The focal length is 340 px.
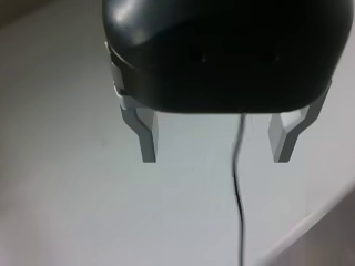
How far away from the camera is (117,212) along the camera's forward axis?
1131 millimetres

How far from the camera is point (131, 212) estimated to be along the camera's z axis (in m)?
1.120

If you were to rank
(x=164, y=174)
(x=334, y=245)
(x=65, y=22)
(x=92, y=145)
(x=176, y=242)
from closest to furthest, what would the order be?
1. (x=334, y=245)
2. (x=176, y=242)
3. (x=164, y=174)
4. (x=92, y=145)
5. (x=65, y=22)

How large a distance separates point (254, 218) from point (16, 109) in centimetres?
116.1

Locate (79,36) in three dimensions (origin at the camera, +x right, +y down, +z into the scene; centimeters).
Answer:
(-52.0, -51.5, 183.2)

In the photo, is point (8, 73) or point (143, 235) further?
point (8, 73)

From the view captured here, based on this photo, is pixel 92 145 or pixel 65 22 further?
pixel 65 22

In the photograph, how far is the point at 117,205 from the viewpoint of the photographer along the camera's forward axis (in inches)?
45.06

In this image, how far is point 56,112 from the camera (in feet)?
4.885

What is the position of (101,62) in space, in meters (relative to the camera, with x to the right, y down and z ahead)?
(-0.367, -0.340, 1.659)

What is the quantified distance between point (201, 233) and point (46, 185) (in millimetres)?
607

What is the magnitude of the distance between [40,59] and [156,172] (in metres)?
0.978

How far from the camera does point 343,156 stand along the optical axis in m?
1.007

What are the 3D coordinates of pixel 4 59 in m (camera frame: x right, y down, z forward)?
(-0.902, -0.383, 1.806)

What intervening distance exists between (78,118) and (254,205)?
0.834 m

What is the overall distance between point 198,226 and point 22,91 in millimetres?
1092

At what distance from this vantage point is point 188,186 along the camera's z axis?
1.136 metres

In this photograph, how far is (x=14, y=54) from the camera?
181.8cm

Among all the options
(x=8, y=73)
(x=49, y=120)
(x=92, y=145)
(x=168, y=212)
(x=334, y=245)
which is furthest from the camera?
(x=8, y=73)

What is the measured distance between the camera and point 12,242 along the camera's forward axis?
112.6cm

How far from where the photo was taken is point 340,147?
3.348 feet

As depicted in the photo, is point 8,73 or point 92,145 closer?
point 92,145

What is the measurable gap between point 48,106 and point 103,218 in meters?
0.650
